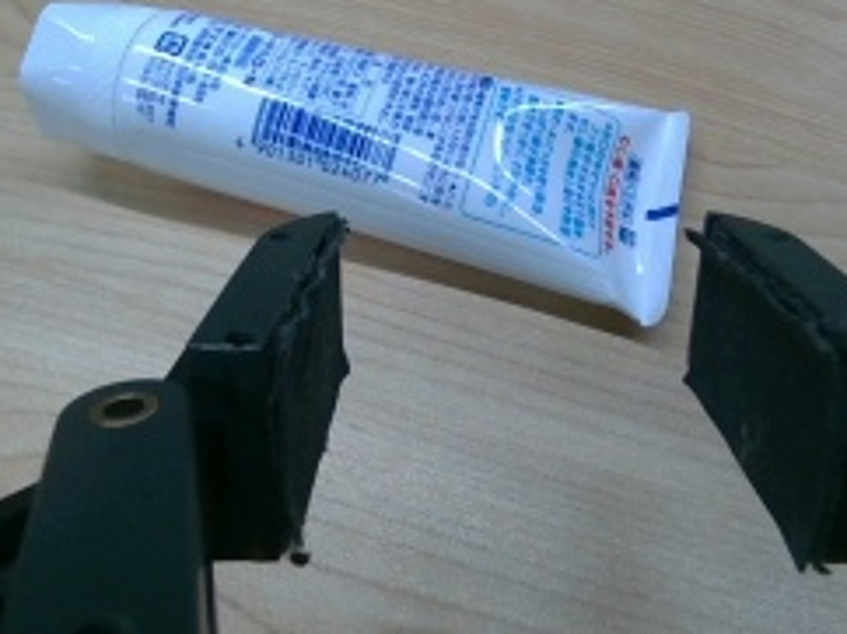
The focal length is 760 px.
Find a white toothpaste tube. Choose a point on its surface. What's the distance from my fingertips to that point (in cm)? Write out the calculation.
Where the fingertips would meet: pixel (513, 264), depth ≈ 11.2 cm
White toothpaste tube: pixel (512, 176), depth ≈ 16.8 cm
Forward = object depth - fingertip depth = 16.8 - 11.2 = 5.6 cm
Right of the fingertips ≈ 0.4 cm
Down from the fingertips ≈ -1.6 cm
Total distance = √(forward² + right² + down²) = √(5.6² + 0.4² + (-1.6)²) = 5.8 cm
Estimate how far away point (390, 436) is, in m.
0.156
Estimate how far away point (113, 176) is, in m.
0.199
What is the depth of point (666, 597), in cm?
13.7
